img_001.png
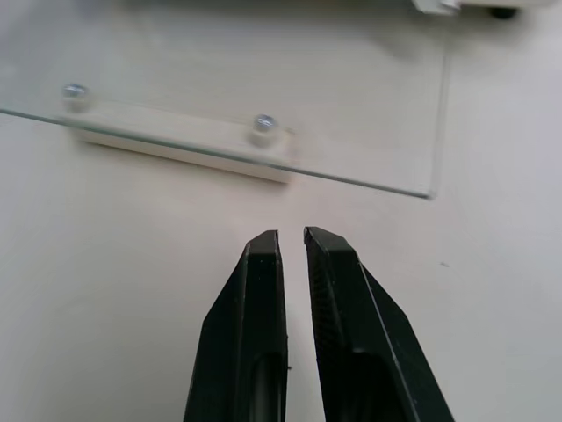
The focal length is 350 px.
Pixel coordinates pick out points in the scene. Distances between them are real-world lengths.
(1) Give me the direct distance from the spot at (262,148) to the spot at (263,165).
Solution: 0.7 cm
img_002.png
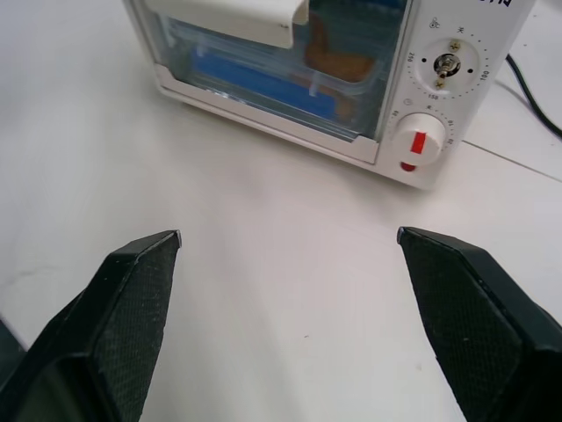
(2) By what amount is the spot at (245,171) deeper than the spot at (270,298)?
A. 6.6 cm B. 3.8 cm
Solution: A
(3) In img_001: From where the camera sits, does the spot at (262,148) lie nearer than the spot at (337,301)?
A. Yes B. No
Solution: B
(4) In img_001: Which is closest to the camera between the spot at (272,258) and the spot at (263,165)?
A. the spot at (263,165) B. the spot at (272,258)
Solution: B
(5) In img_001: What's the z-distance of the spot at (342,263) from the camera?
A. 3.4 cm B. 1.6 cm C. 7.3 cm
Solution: C
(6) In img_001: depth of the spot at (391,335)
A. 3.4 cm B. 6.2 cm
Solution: B
